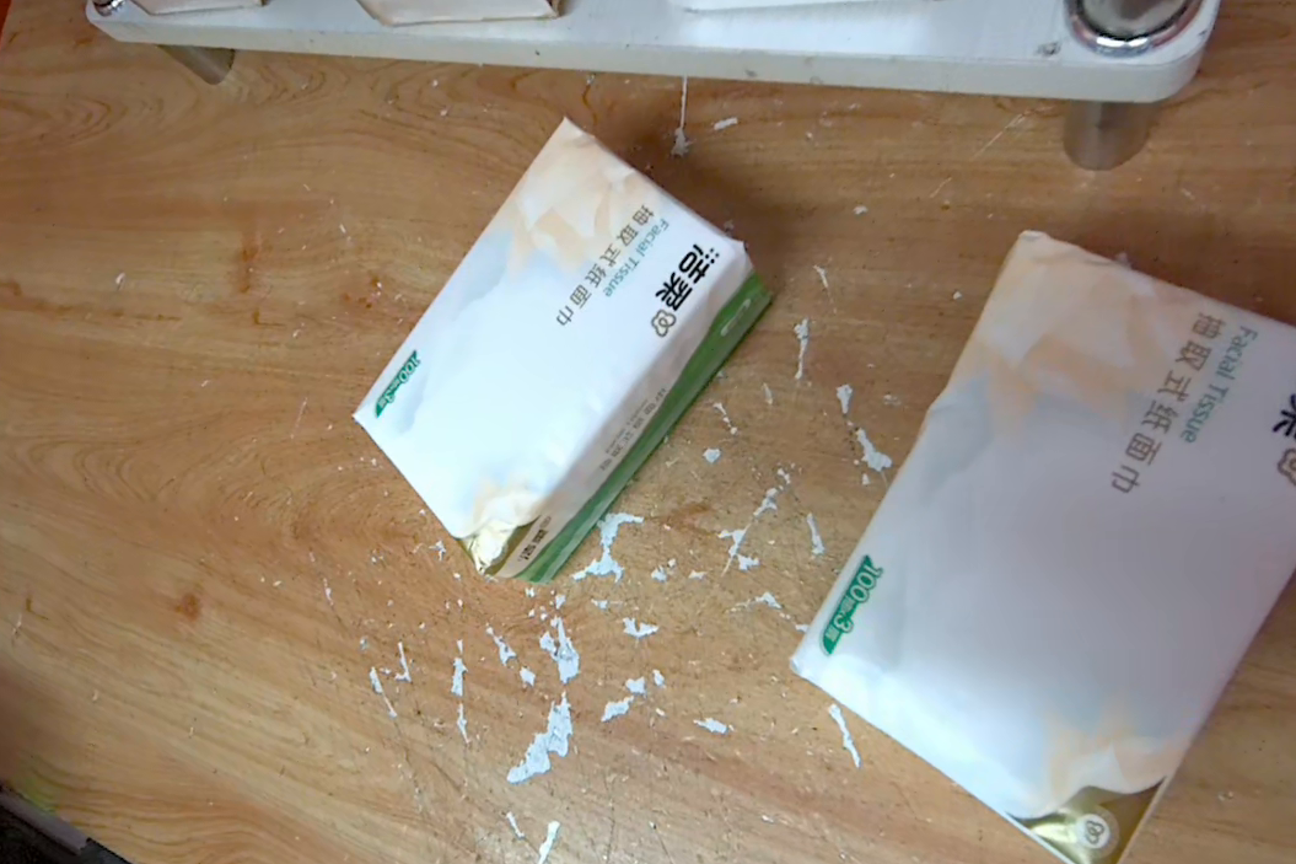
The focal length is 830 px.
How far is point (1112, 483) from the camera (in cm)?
20.6
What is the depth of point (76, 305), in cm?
51.0
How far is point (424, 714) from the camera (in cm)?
34.5
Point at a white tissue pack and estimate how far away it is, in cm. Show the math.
Position in the image: (1141, 443)
Endpoints: (941, 770), (1217, 302)
Span in the image = √((1217 − 941)² + (770 − 302)²) = 543 px
Actual span ≈ 12.9 cm
Distance = focal length × actual span ÷ span in the image = 830 × 12.9 ÷ 543 = 19.7 cm
